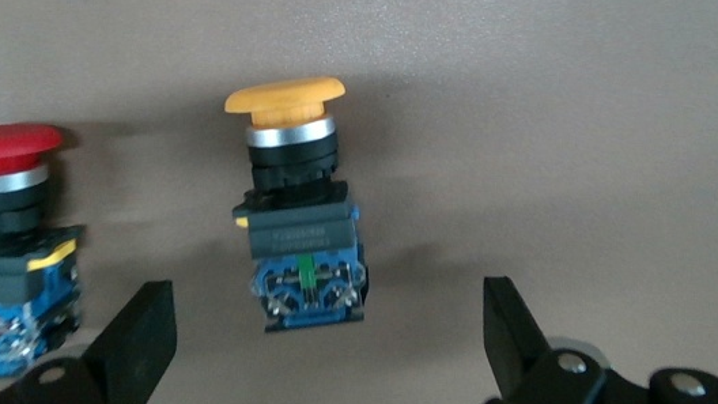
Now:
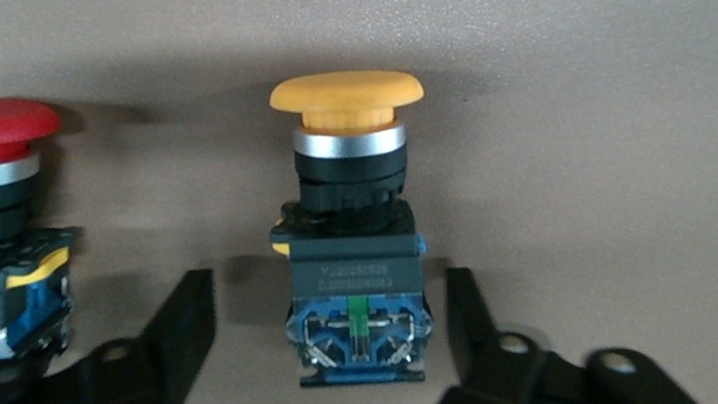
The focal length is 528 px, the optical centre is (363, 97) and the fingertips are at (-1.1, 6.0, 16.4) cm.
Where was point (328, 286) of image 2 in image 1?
[280, 248]
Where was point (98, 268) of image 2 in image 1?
[101, 257]
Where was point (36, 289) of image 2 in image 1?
[51, 272]
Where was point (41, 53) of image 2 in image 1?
[43, 86]
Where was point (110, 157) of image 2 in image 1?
[105, 165]
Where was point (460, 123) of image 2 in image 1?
[387, 115]
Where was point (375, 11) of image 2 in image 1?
[309, 30]
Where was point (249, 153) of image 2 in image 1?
[216, 152]
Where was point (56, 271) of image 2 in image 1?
[66, 258]
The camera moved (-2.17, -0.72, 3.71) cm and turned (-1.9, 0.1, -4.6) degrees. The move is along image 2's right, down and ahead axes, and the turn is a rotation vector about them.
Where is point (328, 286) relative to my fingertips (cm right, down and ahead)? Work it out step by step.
Same point in image 1: (280, 248)
Lens distortion: small
Without the rotation = (280, 248) rotated by (1.9, -0.1, 4.6) degrees = (269, 222)
Shift in y = 222 - 286 = -64 px
Pixels from centre = 222 - 97 = 125 px
Depth = (focal length * move down - pixels from centre * move ahead) / shift = (528 * (-0.72) - 125 * 3.71) / (-64) = (-380.16 - 463.75) / (-64) = -843.91 / (-64) = 13.2 cm
Right of the camera = (x - centre x) * depth / focal length = (328 - 363) * 13.2 / 528 = -0.9 cm
Down from the camera = (y - centre y) * depth / focal length = (286 - 97) * 13.2 / 528 = 4.7 cm
Offset = (right, down, depth) - fingertips = (-0.9, 4.7, 13.2) - (-1.1, 6.0, 16.4) = (0.2, -1.3, -3.2) cm
Is that point where the fingertips would close? maybe
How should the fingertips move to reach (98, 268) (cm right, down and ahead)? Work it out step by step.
Same point in image 1: (101, 257)
Lens distortion: small
Without the rotation = (101, 257) rotated by (1.9, -0.1, 4.6) degrees = (91, 217)
Shift in y = 217 - 268 = -51 px
Pixels from centre = 217 - 97 = 120 px
Depth = (focal length * move down - pixels from centre * move ahead) / shift = (528 * (-0.72) - 120 * 3.71) / (-51) = (-380.16 - 445.2) / (-51) = -825.36 / (-51) = 16.2 cm
Right of the camera = (x - centre x) * depth / focal length = (98 - 363) * 16.2 / 528 = -8.1 cm
Down from the camera = (y - centre y) * depth / focal length = (268 - 97) * 16.2 / 528 = 5.2 cm
Offset = (right, down, depth) - fingertips = (-8.1, 5.2, 16.2) - (-1.1, 6.0, 16.4) = (-7.0, -0.8, -0.2) cm
Is that point where the fingertips would close? no
